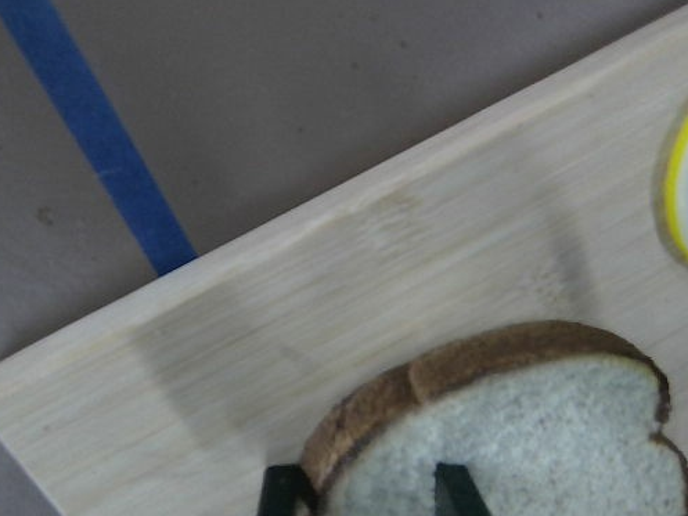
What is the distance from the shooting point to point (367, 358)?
0.148m

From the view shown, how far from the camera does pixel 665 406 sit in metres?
0.158

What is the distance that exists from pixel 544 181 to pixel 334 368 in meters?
0.063

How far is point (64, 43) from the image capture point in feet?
0.411

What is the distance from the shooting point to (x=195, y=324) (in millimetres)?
135

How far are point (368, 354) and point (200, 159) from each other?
0.058 meters

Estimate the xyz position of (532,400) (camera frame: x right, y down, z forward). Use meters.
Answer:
(0.043, 0.032, 0.148)

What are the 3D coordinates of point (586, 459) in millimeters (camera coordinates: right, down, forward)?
(59, 49, 157)

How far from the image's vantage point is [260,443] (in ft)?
0.481

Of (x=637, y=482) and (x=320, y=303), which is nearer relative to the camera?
(x=320, y=303)

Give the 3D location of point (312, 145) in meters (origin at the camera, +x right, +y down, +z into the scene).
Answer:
(-0.007, -0.025, 0.145)

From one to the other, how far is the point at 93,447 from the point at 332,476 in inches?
2.07

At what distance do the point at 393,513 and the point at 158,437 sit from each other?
0.185 feet

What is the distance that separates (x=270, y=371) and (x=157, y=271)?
34mm

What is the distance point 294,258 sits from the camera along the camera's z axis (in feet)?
0.447

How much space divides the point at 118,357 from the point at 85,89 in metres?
0.055

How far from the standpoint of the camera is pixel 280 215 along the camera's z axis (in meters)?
0.148

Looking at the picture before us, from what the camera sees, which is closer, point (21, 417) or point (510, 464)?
point (21, 417)

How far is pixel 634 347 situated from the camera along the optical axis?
0.156 metres

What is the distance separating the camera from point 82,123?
130 mm

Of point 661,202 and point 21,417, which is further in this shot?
point 661,202
